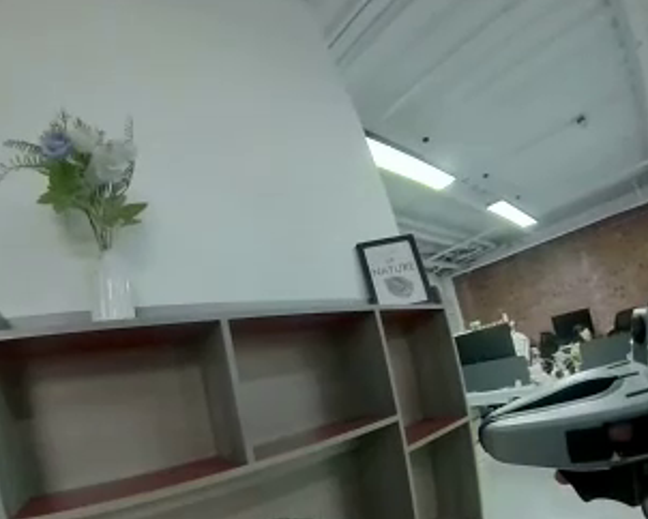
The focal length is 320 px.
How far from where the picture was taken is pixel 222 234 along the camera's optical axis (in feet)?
1.578

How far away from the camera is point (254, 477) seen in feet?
1.209

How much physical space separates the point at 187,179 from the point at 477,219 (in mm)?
2589

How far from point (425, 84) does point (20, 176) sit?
5.121 feet

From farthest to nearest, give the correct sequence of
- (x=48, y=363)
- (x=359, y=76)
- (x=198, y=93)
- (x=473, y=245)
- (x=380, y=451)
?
(x=473, y=245) → (x=359, y=76) → (x=198, y=93) → (x=380, y=451) → (x=48, y=363)

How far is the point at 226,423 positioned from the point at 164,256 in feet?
0.777

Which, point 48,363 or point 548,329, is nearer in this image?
point 48,363

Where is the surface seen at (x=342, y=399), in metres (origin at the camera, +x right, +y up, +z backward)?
(0.034, -0.228, -0.501)

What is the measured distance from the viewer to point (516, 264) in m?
2.876

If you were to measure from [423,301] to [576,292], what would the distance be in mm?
2744

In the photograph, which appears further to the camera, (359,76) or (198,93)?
(359,76)

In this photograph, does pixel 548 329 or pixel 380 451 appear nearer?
pixel 380 451

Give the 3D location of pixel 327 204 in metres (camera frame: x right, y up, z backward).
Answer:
(0.007, 0.105, -0.648)

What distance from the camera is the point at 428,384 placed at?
0.559 m

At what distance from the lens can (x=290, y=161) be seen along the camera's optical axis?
63.8 centimetres

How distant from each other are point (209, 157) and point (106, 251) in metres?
0.235

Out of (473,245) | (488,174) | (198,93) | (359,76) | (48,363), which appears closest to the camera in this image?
(48,363)

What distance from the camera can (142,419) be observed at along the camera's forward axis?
1.036ft

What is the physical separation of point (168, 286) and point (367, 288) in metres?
0.354

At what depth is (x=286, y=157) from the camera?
2.088ft

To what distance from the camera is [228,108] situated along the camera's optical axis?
60.1 cm

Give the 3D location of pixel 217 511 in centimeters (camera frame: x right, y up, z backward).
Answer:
(-13.7, -32.2, -32.0)

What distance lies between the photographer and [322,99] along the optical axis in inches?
31.76
